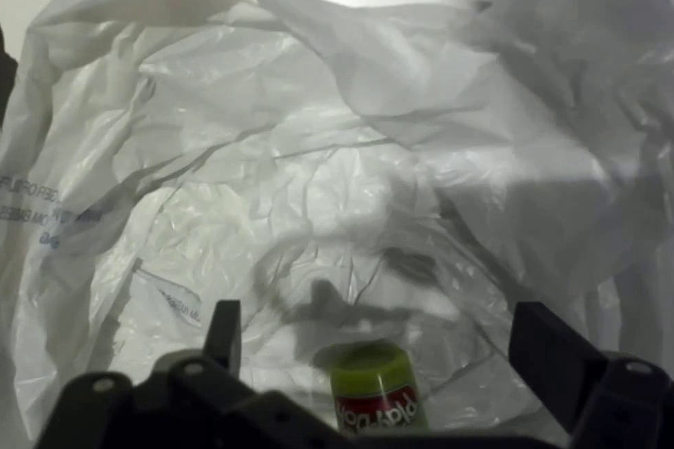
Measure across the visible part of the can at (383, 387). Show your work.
Real size ~ 3.7 cm
Endpoints: (333, 396), (416, 382)
Size in the image = sqrt((416 - 333)**2 + (396 - 382)**2) = 84 px
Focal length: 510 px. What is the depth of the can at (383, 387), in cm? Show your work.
Depth = focal length * real size / size in the image = 510 * 3.7 / 84 = 22.5 cm
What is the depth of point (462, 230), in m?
0.23
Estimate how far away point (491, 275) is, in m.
0.23
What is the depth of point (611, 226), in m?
0.19
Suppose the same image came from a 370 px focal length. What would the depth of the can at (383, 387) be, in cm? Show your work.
Depth = focal length * real size / size in the image = 370 * 3.7 / 84 = 16.3 cm
